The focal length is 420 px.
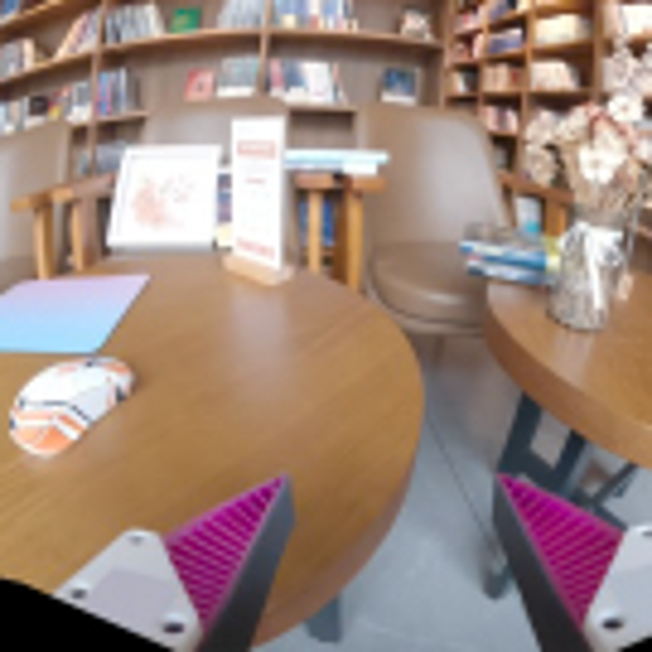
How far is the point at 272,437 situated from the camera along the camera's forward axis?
0.295m

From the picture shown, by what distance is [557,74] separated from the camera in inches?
85.10

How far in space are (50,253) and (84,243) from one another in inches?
3.89

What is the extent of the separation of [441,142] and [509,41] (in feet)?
8.620

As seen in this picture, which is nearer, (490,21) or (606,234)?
(606,234)

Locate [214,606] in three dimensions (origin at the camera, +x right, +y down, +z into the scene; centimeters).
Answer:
(-2.9, 6.4, 8.0)

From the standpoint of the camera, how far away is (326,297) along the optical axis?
0.511m

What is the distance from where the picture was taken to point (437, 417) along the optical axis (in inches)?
43.59

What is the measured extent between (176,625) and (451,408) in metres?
1.161

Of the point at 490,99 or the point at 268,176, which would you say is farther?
the point at 490,99

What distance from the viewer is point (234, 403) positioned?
0.327 meters

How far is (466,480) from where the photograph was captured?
0.894 meters

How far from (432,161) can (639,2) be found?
1858 mm

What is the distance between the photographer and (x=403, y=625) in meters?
0.577

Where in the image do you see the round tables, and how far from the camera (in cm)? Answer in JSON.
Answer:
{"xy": [219, 364], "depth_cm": 37.6}

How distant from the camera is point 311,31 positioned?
1586 millimetres

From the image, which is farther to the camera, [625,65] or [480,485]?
[480,485]

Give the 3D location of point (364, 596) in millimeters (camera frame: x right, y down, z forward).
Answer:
(49, 479, 637)
